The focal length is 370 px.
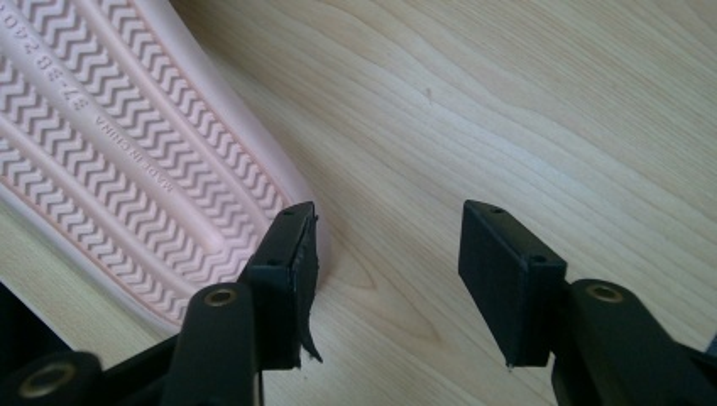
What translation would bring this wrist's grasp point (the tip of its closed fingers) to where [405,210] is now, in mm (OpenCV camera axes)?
(16, -2, 81)

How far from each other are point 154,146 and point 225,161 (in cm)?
2.9

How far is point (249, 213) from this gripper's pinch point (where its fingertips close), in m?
0.067

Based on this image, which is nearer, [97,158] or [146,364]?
[146,364]

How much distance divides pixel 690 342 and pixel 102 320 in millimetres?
294

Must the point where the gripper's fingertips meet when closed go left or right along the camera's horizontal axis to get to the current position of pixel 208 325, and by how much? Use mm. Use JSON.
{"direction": "left", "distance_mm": 34}

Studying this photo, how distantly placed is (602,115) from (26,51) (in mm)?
263

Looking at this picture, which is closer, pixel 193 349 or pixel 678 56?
pixel 193 349

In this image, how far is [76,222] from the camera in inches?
5.60

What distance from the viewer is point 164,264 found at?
0.152 metres

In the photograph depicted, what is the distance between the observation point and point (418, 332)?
0.182 m

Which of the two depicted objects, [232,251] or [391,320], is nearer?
[232,251]

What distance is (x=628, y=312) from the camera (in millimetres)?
63

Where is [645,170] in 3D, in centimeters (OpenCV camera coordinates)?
(15.1, -1.7, 19.2)

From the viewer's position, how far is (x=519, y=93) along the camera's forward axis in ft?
0.663

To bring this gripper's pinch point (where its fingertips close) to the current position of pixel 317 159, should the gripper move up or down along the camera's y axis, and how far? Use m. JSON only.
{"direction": "up", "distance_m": 0.030}

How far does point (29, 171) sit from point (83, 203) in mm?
21

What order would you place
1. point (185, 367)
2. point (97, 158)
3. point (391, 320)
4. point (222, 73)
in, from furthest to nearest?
point (222, 73) > point (391, 320) > point (97, 158) > point (185, 367)

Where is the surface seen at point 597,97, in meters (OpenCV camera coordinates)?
(0.131, -0.058, 0.200)

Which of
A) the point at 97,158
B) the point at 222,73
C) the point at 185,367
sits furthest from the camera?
the point at 222,73

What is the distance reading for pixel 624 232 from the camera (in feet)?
0.613

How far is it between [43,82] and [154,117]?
0.041m

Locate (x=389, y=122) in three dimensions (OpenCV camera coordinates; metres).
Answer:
(0.018, -0.044, 0.202)

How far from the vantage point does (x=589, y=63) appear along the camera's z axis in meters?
0.203

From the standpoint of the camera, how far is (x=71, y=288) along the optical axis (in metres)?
0.193

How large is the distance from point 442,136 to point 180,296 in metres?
0.149

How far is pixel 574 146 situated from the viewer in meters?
0.196
